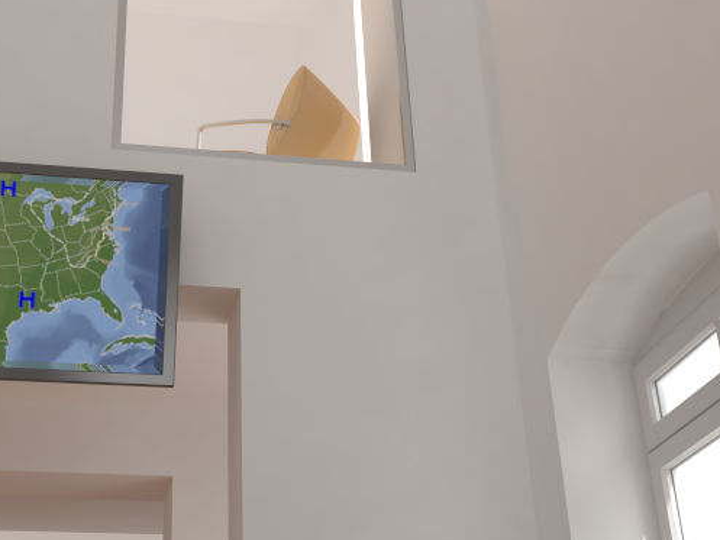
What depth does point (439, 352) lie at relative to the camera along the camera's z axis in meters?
5.17

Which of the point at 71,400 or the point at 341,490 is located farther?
the point at 71,400

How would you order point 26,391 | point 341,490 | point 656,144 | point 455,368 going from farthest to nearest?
point 26,391
point 455,368
point 341,490
point 656,144

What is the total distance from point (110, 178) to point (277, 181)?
0.78 meters

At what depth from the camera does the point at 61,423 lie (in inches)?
283

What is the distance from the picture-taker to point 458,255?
212 inches

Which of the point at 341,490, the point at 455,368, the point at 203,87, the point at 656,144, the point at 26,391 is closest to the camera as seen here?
the point at 656,144

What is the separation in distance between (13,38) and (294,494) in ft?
7.43

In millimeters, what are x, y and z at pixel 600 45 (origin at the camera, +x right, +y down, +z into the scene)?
(853, -799, 4580)

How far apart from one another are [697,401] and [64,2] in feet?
10.2

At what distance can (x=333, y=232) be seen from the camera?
5.30 metres

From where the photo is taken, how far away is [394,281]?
5.27 m

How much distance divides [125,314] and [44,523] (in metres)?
5.11

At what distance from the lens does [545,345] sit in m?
4.94

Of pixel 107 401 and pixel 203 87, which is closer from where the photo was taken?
pixel 203 87

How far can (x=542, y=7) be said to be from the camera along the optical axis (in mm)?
5152

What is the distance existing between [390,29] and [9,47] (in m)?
1.72

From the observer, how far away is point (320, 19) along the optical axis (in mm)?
5808

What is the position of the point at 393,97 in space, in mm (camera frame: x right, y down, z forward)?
(148, -769, 5709)

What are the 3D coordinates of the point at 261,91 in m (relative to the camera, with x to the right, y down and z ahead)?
(-0.43, -0.78, 5.55)

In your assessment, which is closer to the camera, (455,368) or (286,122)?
(455,368)

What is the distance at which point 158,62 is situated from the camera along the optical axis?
5.50 m

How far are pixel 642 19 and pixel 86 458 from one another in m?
4.22
